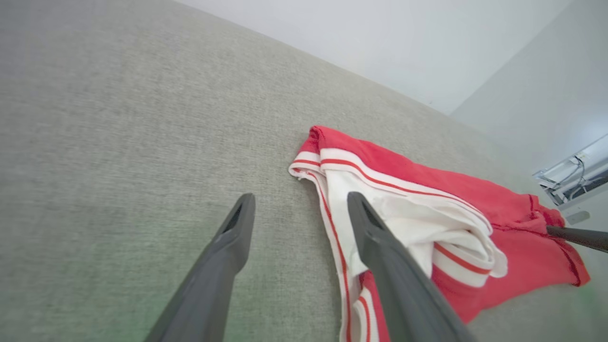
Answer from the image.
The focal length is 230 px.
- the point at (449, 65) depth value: 25.2 inches
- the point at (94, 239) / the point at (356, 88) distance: 12.7 inches
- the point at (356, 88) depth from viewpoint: 13.3 inches
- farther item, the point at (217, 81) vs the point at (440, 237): the point at (217, 81)
